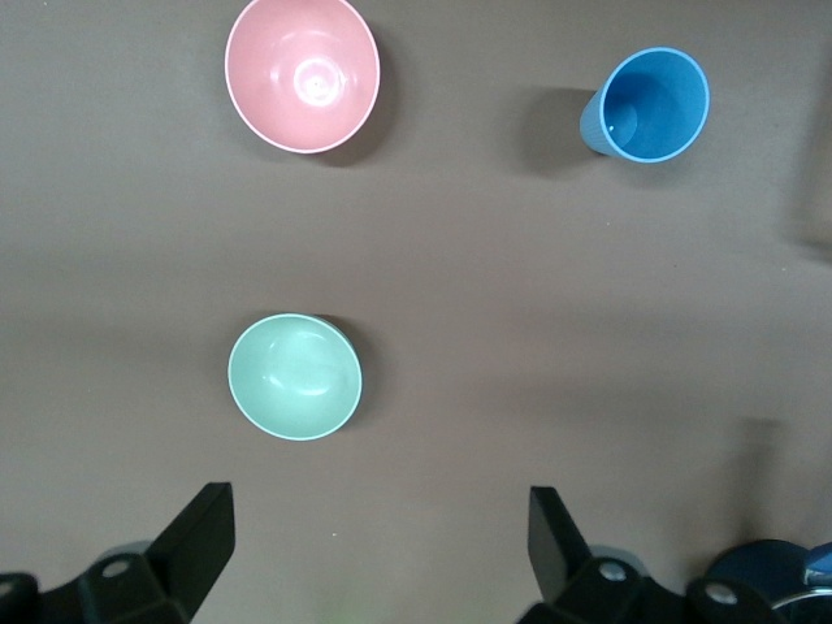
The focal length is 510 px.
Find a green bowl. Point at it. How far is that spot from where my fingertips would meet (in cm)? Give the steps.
Where the fingertips would meet: at (386, 497), depth ≈ 16.4 cm
Green bowl: at (293, 367), depth ≈ 55.2 cm
Forward = object depth - fingertip depth = 55.2 - 16.4 = 38.8 cm
Right of the fingertips ≈ -12.8 cm
Down from the fingertips ≈ -0.1 cm
Distance = √(forward² + right² + down²) = √(38.8² + (-12.8)² + (-0.1)²) = 40.9 cm
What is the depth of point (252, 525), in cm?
60.6
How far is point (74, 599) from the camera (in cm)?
9.9
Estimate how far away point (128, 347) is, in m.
0.557
